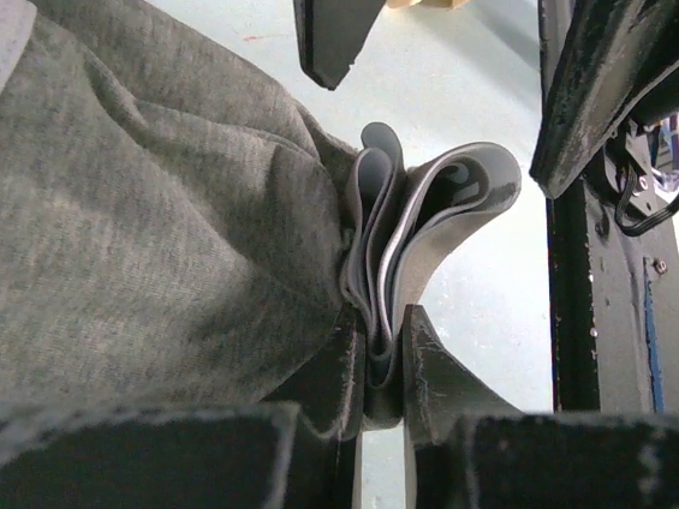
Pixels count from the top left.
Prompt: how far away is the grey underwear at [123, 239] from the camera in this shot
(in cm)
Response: I'd estimate 11.4 centimetres.

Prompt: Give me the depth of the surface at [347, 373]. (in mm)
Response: About 94 millimetres from the camera.

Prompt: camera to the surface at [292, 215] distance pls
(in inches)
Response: Its depth is about 5.6 inches.

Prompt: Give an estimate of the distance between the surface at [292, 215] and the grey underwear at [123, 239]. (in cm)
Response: About 4.4 centimetres apart.

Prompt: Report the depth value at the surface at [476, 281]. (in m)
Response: Somewhere near 0.221 metres.

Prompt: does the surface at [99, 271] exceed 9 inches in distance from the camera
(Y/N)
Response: N

